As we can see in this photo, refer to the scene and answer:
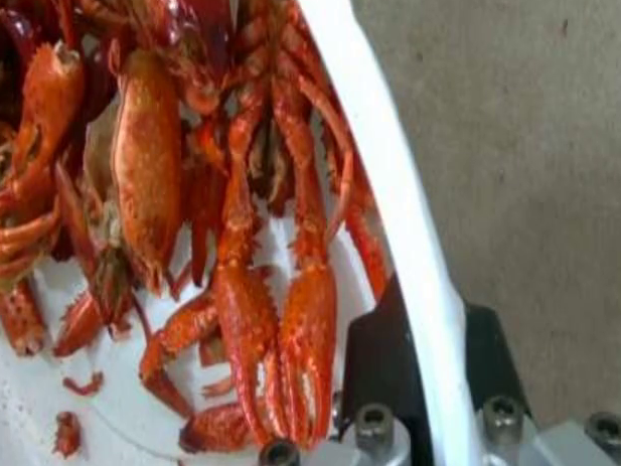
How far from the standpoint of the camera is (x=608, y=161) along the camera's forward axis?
2.069 ft

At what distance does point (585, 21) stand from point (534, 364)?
0.372 m

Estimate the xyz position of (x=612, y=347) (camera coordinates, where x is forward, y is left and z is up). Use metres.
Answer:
(0.662, -0.441, -0.125)

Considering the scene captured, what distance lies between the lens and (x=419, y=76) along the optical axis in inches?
27.77

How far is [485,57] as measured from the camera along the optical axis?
2.195 feet

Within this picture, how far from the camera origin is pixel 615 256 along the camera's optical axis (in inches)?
25.32

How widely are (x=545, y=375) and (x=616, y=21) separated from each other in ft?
1.269

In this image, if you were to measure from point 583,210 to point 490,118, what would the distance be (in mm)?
163

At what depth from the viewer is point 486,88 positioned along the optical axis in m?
0.674

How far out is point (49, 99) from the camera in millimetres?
168

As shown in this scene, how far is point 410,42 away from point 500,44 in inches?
4.98

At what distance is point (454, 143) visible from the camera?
700 mm

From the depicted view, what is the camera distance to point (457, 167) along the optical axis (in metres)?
0.703

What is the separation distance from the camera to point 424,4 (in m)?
0.689

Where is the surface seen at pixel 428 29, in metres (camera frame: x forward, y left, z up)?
(0.692, -0.170, 0.216)

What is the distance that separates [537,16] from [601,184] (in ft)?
0.636

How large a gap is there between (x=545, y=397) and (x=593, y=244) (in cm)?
19.0

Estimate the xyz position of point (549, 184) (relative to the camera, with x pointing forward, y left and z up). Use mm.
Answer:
(661, -339, 51)
